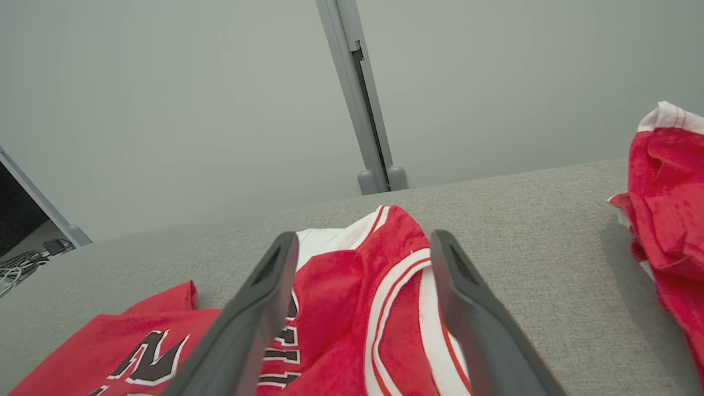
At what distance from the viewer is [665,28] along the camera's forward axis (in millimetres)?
486

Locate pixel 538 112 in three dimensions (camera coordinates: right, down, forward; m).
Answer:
(0.349, -0.158, 0.599)

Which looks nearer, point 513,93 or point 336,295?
point 336,295

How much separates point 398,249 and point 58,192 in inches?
42.86

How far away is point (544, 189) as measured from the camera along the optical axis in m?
0.320

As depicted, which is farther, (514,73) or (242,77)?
(242,77)

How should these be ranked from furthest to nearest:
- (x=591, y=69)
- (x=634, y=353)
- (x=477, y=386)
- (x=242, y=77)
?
1. (x=242, y=77)
2. (x=591, y=69)
3. (x=634, y=353)
4. (x=477, y=386)

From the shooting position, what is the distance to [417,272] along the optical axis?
245mm

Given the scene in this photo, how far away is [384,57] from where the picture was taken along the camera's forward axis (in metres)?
0.593

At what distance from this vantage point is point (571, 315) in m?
0.199

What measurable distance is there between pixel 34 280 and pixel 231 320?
2.061 feet

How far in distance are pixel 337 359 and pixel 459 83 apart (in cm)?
53.9

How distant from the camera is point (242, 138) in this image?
29.08 inches

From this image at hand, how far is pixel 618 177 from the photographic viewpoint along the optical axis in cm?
30.0

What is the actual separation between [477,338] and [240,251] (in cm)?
34.1

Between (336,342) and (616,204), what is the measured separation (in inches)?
8.30

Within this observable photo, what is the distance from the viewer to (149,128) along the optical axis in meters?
0.758

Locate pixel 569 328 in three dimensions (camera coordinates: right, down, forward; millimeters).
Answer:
(129, 78, 193)

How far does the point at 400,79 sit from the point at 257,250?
1.373 ft

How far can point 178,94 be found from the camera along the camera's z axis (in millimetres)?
700

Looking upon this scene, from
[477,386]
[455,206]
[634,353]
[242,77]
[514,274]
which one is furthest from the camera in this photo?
[242,77]

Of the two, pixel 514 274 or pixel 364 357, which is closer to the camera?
pixel 364 357

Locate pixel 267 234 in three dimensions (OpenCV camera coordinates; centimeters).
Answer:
(-10.1, 4.4, 40.0)
